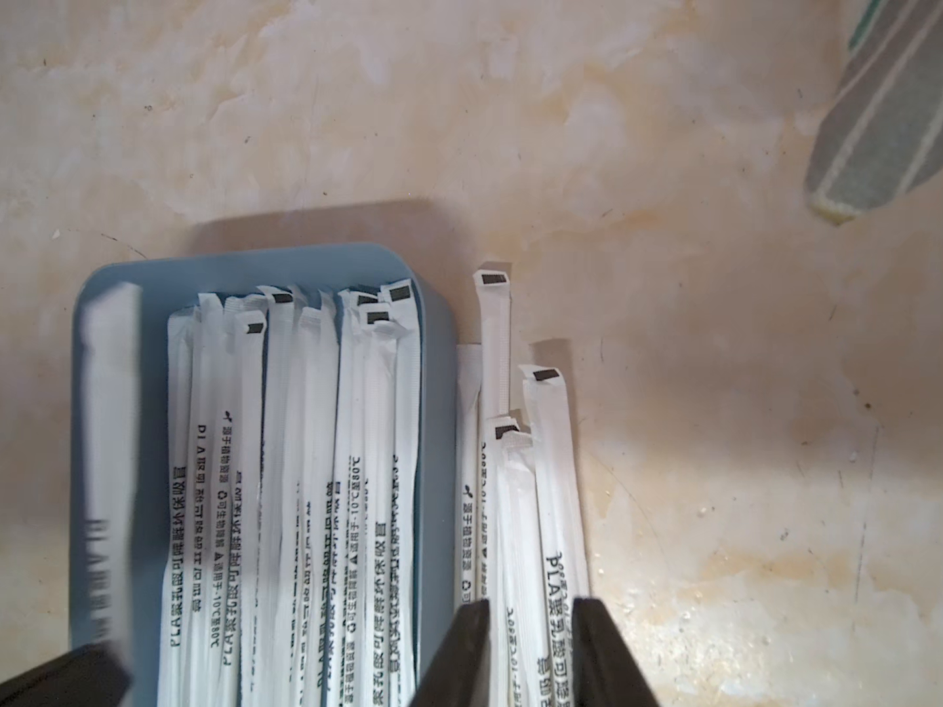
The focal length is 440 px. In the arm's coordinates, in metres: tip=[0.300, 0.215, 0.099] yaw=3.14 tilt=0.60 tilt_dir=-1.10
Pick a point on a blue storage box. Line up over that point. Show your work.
Blue storage box: pixel (330, 268)
Going straight down, the gripper lands at: (585, 537)
Error right in the image ≈ -0.106 m
Error up in the image ≈ 0.105 m
Image right, in the arm's axes = (cos(yaw), sin(yaw)) = (cos(3.14), sin(3.14)) = (-1.000, 0.002)
Image up, in the arm's axes = (-sin(yaw), cos(yaw)) = (-0.002, -1.000)
Move = error right * image right + error up * image up = -0.106 * (-1.000, 0.002) + 0.105 * (-0.002, -1.000) = (0.106, -0.105) m
New position = tip + move = (0.300, 0.215) + (0.106, -0.105) = (0.406, 0.110) m
Length of the move = sqrt(0.106^2 + (-0.105)^2) = 0.149 m
Lined up before moving (within 0.02 m)? 0.149 >= 0.02, so no
